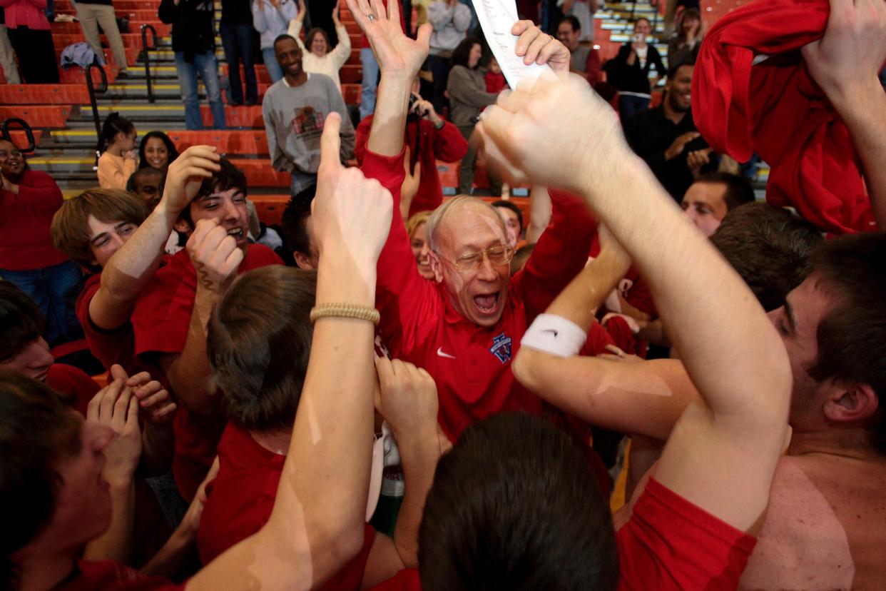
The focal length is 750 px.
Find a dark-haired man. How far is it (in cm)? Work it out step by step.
Location: (190, 312)
Opposite edges: (182, 495), (222, 158)
Span in pixels = √((222 - 182)² + (495 - 158)²) = 339 px
Physical span ≈ 59.3 cm
Distance = focal length · physical span / span in pixels = 750 · 59.3 / 339 = 131.2 cm
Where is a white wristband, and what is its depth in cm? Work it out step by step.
Location: (555, 336)
Opposite edges: (523, 335), (586, 340)
Span in pixels = √((586 - 523)² + (340 - 335)²) = 63 px
Physical span ≈ 8.4 cm
Distance = focal length · physical span / span in pixels = 750 · 8.4 / 63 = 100.0 cm
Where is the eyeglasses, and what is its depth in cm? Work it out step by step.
Location: (478, 259)
Opposite edges: (441, 259), (513, 253)
Span in pixels = √((513 - 441)² + (259 - 253)²) = 72 px
Physical span ≈ 12.6 cm
Distance = focal length · physical span / span in pixels = 750 · 12.6 / 72 = 131.2 cm
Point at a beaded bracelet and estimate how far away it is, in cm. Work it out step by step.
Location: (346, 312)
Opposite edges: (311, 310), (380, 315)
Span in pixels = √((380 - 311)² + (315 - 310)²) = 69 px
Physical span ≈ 6.7 cm
Distance = focal length · physical span / span in pixels = 750 · 6.7 / 69 = 72.8 cm
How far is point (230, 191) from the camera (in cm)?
152.9
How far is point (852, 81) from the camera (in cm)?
91.6
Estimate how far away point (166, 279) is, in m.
1.374
